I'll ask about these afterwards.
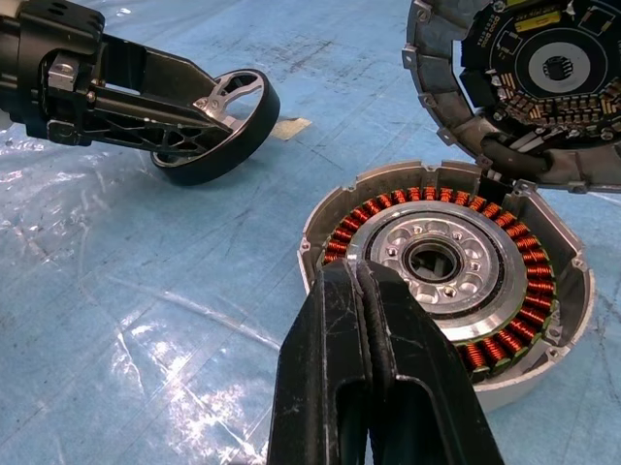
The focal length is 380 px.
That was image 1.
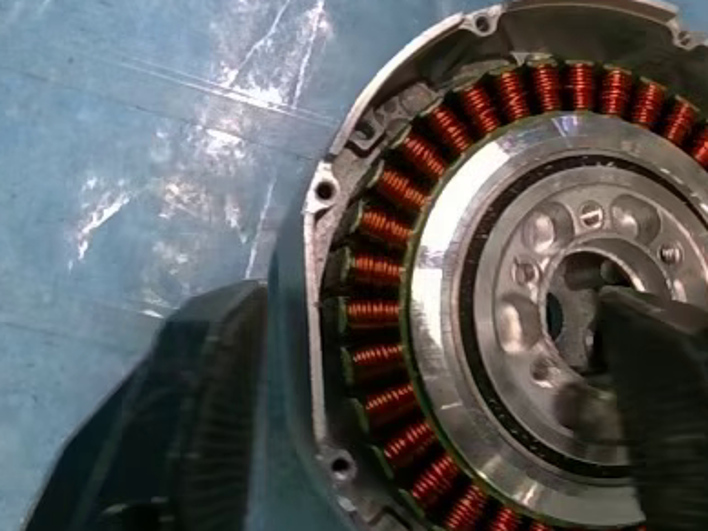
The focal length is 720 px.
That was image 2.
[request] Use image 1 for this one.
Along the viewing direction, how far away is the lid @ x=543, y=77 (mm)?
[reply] Approximately 114 millimeters.
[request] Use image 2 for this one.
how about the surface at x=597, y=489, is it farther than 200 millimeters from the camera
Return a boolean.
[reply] false
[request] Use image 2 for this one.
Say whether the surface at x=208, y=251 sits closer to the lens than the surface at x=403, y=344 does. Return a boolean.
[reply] false
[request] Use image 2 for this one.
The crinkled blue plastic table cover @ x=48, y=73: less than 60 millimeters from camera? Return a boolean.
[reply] false
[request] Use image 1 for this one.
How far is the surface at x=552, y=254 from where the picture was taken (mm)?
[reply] About 135 millimeters.
